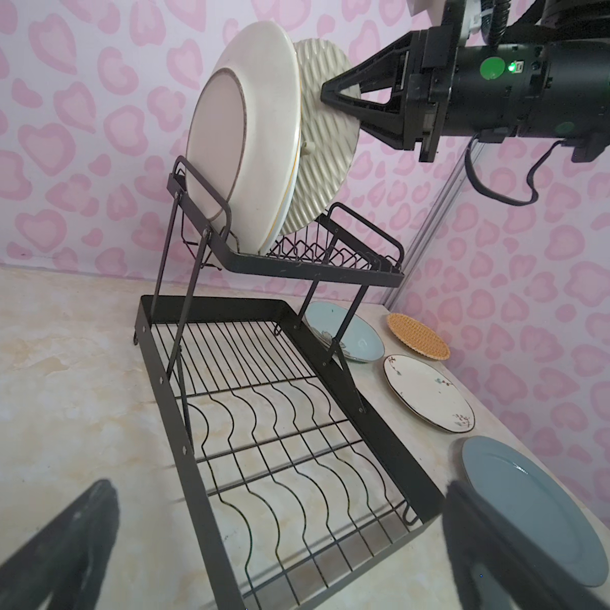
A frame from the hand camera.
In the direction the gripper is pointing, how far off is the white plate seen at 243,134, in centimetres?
25.6 cm
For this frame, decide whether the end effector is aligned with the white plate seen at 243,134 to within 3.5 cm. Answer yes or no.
no
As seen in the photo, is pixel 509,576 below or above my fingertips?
below
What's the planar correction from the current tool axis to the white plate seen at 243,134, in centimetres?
left by 2.3 cm, then up by 7.9 cm
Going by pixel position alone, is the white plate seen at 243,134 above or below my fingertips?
above
